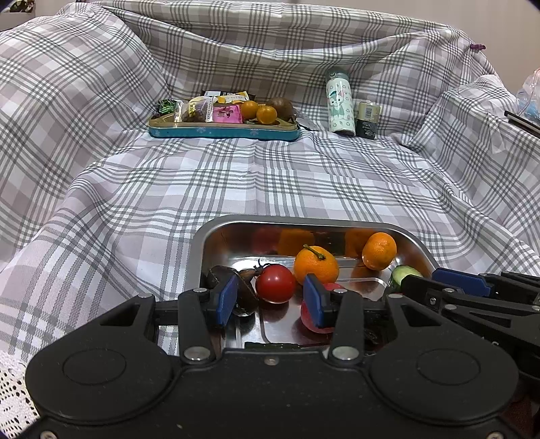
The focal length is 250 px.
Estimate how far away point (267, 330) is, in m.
0.190
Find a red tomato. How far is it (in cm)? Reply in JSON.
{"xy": [275, 284], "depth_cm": 19.4}
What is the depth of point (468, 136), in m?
0.392
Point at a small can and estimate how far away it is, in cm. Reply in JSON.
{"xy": [369, 117], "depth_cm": 54.6}
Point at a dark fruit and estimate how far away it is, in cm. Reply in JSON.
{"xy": [246, 299], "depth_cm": 17.9}
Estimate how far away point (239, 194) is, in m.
0.300
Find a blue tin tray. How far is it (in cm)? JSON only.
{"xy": [223, 130], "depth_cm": 43.2}
